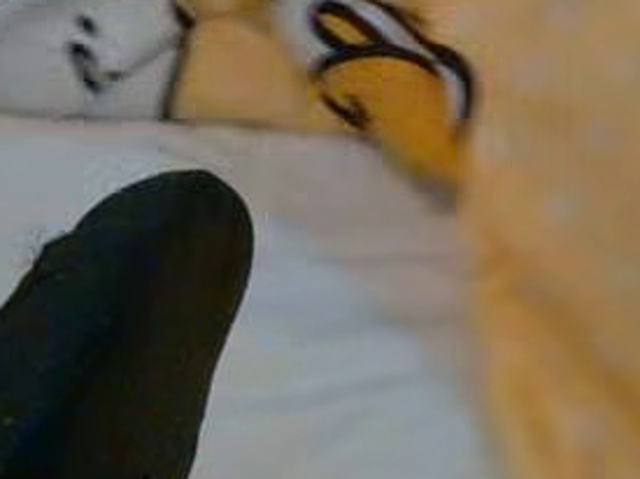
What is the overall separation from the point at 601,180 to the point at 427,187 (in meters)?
0.089

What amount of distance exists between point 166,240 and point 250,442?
217 mm

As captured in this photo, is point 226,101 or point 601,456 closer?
point 601,456

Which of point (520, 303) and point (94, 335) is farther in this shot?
point (520, 303)

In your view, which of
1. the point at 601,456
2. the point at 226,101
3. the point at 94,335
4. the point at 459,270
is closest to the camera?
the point at 94,335

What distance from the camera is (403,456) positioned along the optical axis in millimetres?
281

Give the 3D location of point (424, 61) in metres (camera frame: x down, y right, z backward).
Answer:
(-0.055, 0.032, -0.290)

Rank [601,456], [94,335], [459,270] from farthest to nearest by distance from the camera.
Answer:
[459,270] → [601,456] → [94,335]

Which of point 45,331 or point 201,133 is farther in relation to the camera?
point 201,133

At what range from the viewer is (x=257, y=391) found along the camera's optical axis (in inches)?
12.01

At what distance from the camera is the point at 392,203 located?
1.124 ft

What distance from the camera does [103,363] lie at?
71mm

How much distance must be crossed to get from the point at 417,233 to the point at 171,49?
13.1 cm

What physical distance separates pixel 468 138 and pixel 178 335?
0.660 feet

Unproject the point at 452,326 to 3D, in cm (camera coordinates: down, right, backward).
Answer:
(2.8, 4.3, -30.3)

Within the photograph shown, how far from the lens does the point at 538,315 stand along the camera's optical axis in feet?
0.863

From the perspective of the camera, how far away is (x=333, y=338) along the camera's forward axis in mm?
311

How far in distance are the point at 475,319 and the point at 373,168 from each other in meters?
0.080

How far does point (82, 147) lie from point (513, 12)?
20.0 cm

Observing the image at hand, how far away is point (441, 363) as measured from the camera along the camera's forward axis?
0.296 metres

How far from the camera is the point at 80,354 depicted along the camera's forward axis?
2.75 inches

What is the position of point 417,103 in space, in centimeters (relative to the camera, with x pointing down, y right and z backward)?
(-4.3, 3.1, -29.5)

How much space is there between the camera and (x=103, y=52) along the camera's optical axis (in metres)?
0.402
